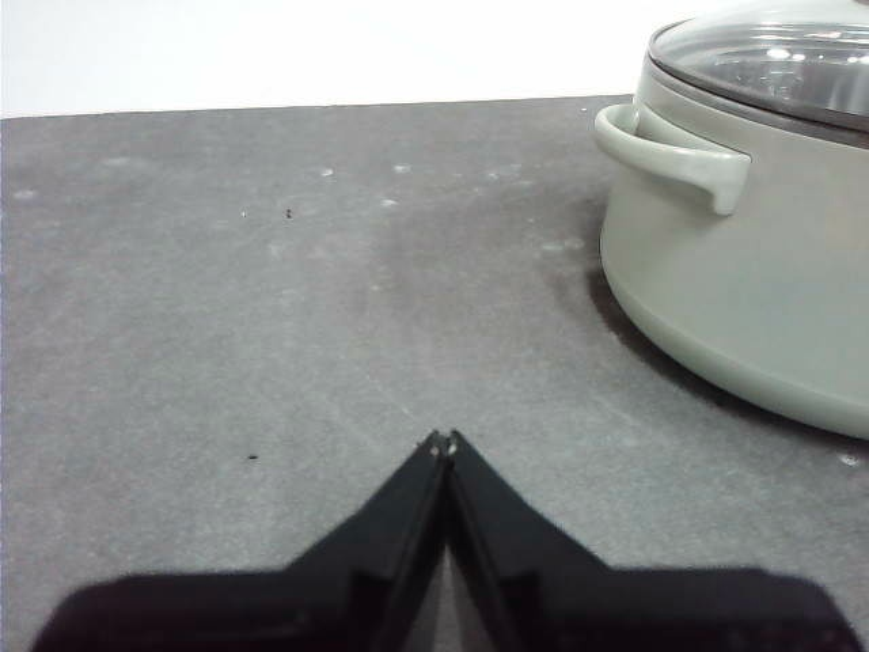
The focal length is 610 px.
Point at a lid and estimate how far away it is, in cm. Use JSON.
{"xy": [792, 57], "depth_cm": 36.0}
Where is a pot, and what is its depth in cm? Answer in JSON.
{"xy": [735, 237], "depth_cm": 24.7}
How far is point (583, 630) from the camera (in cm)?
5.2
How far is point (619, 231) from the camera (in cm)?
31.9
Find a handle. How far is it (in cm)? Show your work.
Location: (698, 162)
Edges: (596, 119), (742, 189)
Apparent size = √((742 - 596)² + (189 - 119)²) = 162 px
Physical size ≈ 6.5 cm
Depth = focal length · physical size / apparent size = 610 · 6.5 / 162 = 24.5 cm
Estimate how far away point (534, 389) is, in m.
0.31
